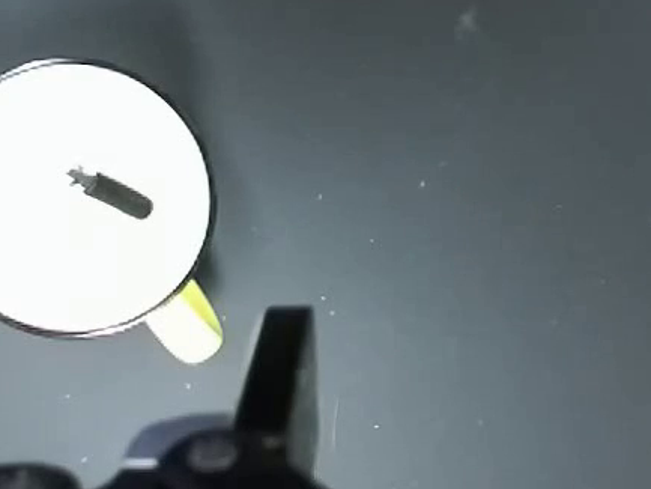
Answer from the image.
The estimated depth of the table near <570, 48> from the camera is 19.1 inches.
Going straight from the surface at <438, 363> to the table near <570, 48> covers 6.1 inches.
For the surface at <438, 363> versus the surface at <268, 441>, the deeper object is the surface at <438, 363>.
From the viewpoint, the surface at <420, 456> is farther than the surface at <278, 462> by approximately 15.4 inches.
Of the surface at <48, 69> and the surface at <636, 155>, the camera is farther from the surface at <636, 155>.
Straight-line distance, the surface at <636, 155> to the surface at <420, 456>: 6.7 inches.
Relative to the camera, the surface at <269, 88> sits at a depth of 18.6 inches.
The distance of the surface at <269, 88> from the surface at <278, 462> is about 14.4 inches.
